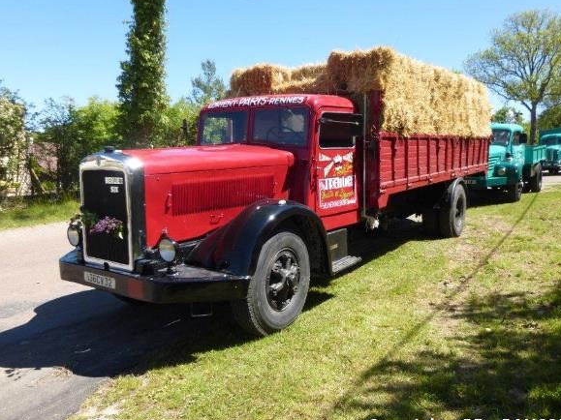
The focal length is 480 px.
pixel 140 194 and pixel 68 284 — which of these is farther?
pixel 68 284

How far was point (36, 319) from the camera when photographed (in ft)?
17.1

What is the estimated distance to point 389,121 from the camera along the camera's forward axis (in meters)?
6.08

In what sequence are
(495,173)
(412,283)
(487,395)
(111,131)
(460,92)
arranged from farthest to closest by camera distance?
1. (111,131)
2. (495,173)
3. (460,92)
4. (412,283)
5. (487,395)

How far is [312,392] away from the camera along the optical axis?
11.1 feet

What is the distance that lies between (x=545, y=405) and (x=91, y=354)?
11.8 feet

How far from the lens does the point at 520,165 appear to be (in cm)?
1341

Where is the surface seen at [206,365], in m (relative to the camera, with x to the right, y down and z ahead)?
(-0.60, 1.26, 3.92)

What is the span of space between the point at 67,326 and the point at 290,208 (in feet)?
8.66

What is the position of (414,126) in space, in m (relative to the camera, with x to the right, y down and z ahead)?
(1.93, -1.21, 6.91)

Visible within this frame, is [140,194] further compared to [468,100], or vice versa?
[468,100]

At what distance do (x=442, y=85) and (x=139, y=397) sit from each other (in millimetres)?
6949

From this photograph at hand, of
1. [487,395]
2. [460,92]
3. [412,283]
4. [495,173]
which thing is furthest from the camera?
[495,173]

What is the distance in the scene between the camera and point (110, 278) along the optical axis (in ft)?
13.5

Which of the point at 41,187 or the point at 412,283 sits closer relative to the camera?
the point at 412,283

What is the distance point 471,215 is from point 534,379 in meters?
8.18

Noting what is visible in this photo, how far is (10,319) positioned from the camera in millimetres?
5208

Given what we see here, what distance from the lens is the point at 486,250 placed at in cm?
742

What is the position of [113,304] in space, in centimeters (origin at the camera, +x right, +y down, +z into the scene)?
(-198, 112, 568)

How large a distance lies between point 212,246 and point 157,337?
1140 mm

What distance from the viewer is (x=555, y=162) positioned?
977 inches

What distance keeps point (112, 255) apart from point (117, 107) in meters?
12.4

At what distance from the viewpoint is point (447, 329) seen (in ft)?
14.6
